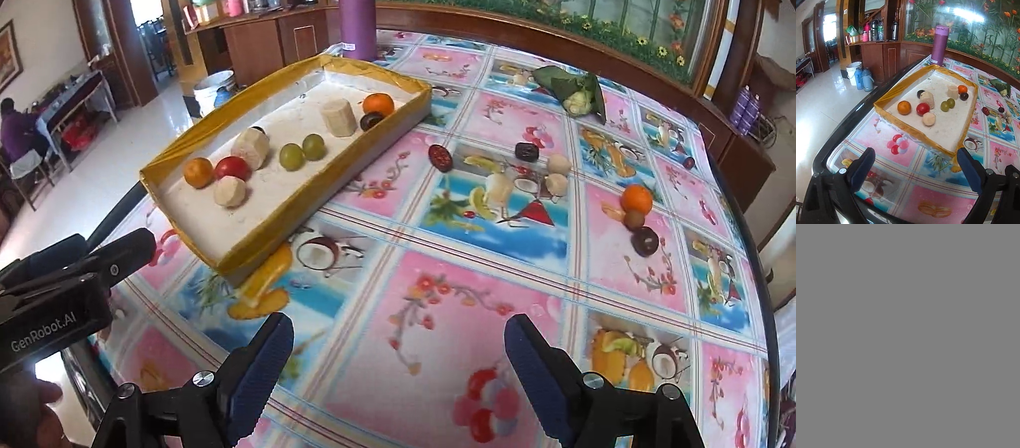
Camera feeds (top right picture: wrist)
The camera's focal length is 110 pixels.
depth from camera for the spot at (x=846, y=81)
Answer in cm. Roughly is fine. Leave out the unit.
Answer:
189
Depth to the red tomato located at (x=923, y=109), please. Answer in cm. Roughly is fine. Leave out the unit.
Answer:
24
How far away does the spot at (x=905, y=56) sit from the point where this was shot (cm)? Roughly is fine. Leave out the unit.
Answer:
137
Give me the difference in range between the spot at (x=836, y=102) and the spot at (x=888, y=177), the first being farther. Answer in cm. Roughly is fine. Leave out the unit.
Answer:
129
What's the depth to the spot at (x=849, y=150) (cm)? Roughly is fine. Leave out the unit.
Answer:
17
